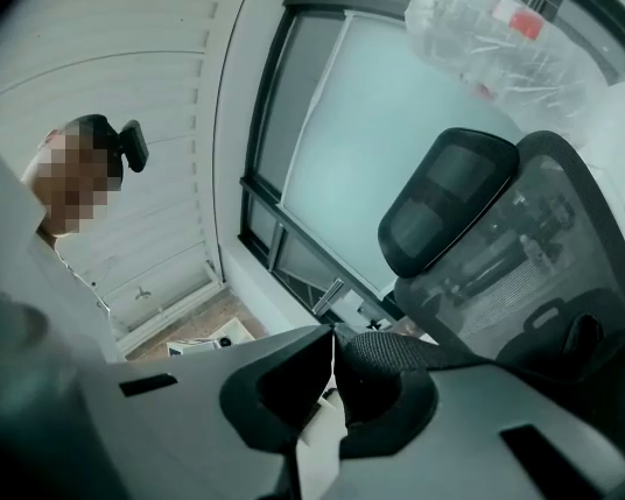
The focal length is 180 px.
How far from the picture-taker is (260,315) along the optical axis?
8.641 ft

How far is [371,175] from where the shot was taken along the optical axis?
101.8 centimetres

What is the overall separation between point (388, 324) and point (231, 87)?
2533 millimetres

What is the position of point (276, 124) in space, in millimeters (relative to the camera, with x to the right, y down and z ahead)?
(-348, -1137, 1394)

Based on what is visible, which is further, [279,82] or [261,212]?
[261,212]

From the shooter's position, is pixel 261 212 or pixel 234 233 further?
pixel 234 233

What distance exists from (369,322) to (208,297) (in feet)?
8.495

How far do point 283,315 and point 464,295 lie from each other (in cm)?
198.3

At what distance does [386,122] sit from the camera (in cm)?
80.8

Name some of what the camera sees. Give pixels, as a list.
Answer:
- clear plastic bag [507, 41]

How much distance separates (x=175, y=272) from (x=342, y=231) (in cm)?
254.3

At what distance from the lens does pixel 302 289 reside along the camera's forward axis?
2.252 meters

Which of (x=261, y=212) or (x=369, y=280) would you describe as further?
(x=261, y=212)

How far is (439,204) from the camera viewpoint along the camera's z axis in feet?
0.998

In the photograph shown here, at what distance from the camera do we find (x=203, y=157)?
148.8 cm

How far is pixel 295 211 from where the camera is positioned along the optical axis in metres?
1.609

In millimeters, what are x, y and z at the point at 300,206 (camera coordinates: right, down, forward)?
(-112, -382, 1547)

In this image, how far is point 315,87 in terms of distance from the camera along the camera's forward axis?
3.332 feet
